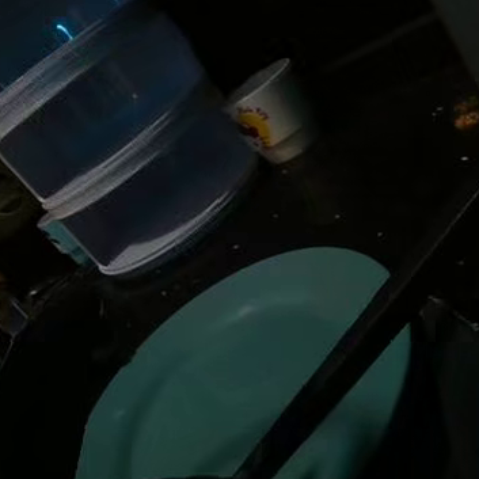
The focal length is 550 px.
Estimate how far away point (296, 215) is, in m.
0.456
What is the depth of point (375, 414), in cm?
20.8
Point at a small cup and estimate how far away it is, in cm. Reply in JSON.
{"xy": [270, 110], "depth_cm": 54.2}
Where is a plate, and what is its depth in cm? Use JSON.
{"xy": [183, 413], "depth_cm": 31.5}
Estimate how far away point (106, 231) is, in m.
0.605
